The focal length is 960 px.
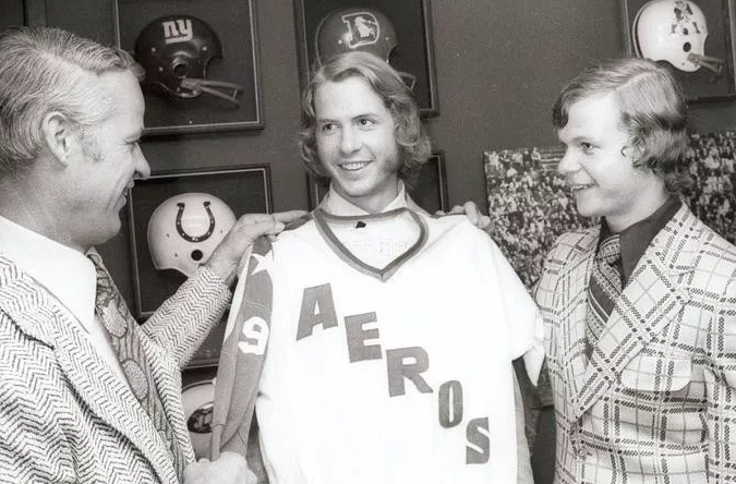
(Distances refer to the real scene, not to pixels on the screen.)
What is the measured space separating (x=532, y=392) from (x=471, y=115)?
4.12ft

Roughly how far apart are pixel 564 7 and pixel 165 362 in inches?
86.3

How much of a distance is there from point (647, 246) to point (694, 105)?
145cm

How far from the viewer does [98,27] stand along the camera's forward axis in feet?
10.6

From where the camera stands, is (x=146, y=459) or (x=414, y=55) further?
(x=414, y=55)

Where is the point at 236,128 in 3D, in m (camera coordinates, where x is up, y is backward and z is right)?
(0.39, -3.31, -0.46)

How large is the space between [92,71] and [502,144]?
78.1 inches

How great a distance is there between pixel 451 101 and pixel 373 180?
1.15 metres

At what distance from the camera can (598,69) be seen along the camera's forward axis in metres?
2.40

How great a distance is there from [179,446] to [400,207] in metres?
0.87

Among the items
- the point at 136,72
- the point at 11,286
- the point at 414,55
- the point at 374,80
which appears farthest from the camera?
the point at 414,55

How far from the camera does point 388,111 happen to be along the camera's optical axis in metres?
2.47

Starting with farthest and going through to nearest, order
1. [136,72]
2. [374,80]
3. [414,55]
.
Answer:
1. [414,55]
2. [374,80]
3. [136,72]

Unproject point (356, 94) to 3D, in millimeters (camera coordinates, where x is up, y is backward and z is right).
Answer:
(373, -2426, -30)

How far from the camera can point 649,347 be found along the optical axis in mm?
2215

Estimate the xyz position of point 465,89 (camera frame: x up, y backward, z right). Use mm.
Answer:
(552, -3482, 352)

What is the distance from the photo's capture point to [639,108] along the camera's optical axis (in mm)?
2322

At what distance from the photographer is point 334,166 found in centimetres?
244

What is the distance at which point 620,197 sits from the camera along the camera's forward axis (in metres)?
2.34

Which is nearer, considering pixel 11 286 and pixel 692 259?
pixel 11 286

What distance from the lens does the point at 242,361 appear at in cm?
225

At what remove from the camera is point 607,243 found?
7.92 ft

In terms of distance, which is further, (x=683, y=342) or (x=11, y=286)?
(x=683, y=342)
